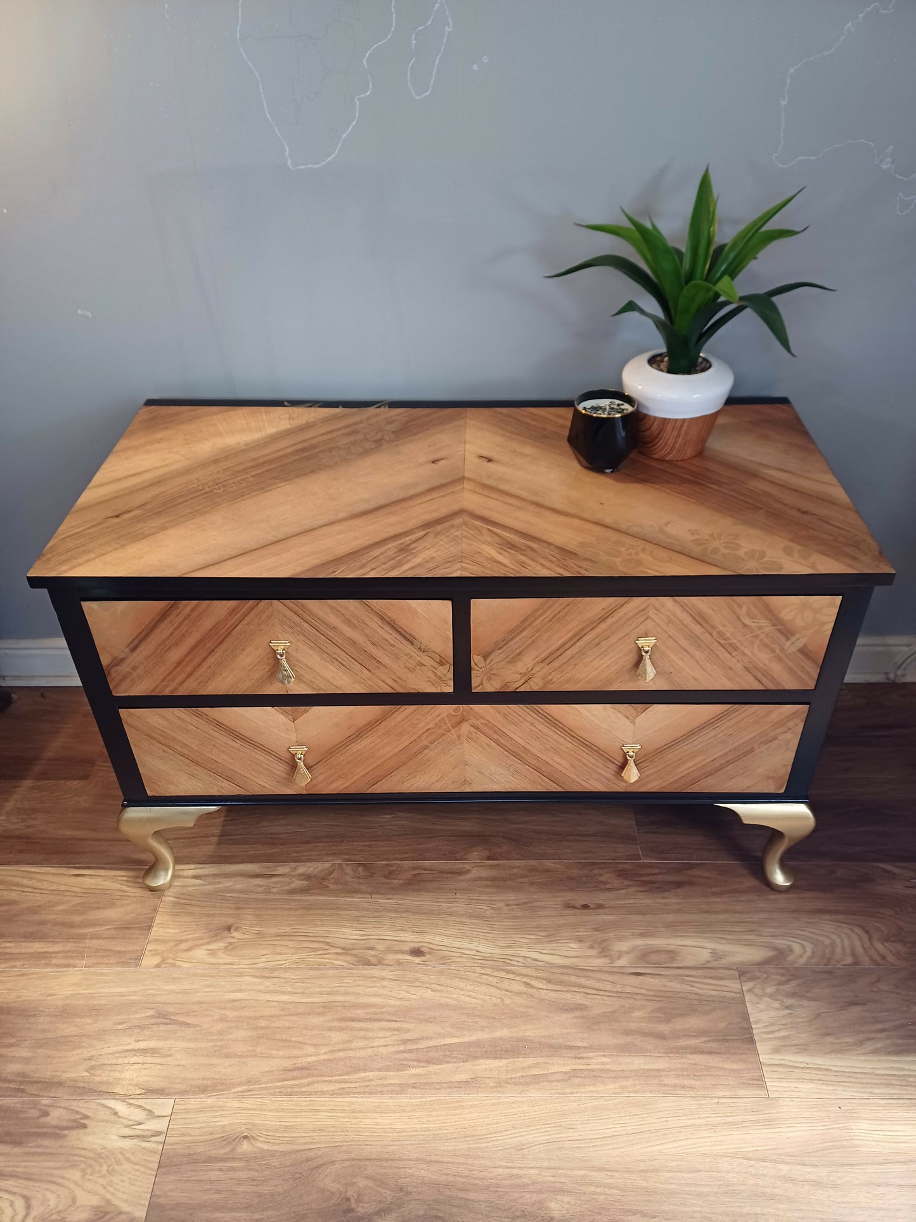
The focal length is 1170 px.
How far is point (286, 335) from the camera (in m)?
1.60
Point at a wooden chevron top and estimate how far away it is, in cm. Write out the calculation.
Pixel: (451, 501)
Endpoints: (78, 501), (854, 507)
Size in pixels = sqrt((854 - 78)^2 + (507 - 501)^2) = 776 px
Physical size: about 93.8 cm
Depth = focal length * physical size / size in pixels = 1170 * 93.8 / 776 = 141.4 cm
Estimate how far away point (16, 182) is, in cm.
149.7
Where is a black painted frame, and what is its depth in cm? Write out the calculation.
Pixel: (462, 660)
Endpoints: (71, 648), (847, 666)
Size in pixels = sqrt((847 - 71)^2 + (666 - 648)^2) = 776 px
Physical size: about 89.4 cm
Depth = focal length * physical size / size in pixels = 1170 * 89.4 / 776 = 134.8 cm
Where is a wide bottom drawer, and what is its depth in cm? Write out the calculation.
Pixel: (463, 748)
Endpoints: (135, 748), (795, 748)
Size in pixels = 795 - 135 = 660 px
Physical size: about 82.9 cm
Depth = focal length * physical size / size in pixels = 1170 * 82.9 / 660 = 147.0 cm
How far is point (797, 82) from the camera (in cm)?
141.5
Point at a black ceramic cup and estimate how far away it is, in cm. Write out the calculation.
Pixel: (603, 428)
Endpoints: (596, 469), (610, 390)
Size in pixels = sqrt((610 - 596)^2 + (469 - 390)^2) = 80 px
Physical size: about 9.9 cm
Depth = focal length * physical size / size in pixels = 1170 * 9.9 / 80 = 144.8 cm
